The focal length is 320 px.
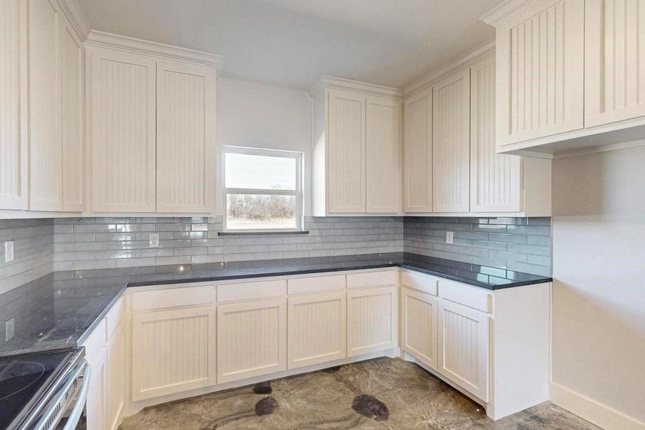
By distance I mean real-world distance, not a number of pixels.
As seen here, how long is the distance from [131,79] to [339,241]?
2295 mm

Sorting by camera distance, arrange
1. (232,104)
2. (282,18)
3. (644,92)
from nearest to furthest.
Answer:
(644,92)
(282,18)
(232,104)

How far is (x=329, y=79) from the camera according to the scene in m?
2.94

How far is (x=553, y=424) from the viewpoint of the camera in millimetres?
2053

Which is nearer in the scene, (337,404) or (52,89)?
(52,89)

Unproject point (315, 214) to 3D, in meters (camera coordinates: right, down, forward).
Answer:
(-0.07, 0.00, 3.14)

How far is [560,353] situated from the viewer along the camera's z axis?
7.43ft

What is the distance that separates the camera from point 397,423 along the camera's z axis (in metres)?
2.07

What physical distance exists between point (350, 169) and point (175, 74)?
1.66m

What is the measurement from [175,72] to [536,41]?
2456 millimetres

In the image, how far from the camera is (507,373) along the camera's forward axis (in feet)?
7.02

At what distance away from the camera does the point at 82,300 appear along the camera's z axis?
1727mm

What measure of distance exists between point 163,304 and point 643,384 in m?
3.01

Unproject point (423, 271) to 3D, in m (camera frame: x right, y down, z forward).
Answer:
(0.85, 0.48, 2.67)

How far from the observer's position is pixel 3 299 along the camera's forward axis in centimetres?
171

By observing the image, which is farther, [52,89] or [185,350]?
[185,350]

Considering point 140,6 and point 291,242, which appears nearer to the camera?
point 140,6

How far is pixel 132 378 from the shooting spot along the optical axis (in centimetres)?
215

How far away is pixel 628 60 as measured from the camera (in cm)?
147

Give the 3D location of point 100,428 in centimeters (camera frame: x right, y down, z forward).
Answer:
(-112, 108, 161)

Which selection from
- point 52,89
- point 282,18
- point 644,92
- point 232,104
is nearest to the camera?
point 644,92

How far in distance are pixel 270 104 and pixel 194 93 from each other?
79 centimetres

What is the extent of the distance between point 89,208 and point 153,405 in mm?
1462
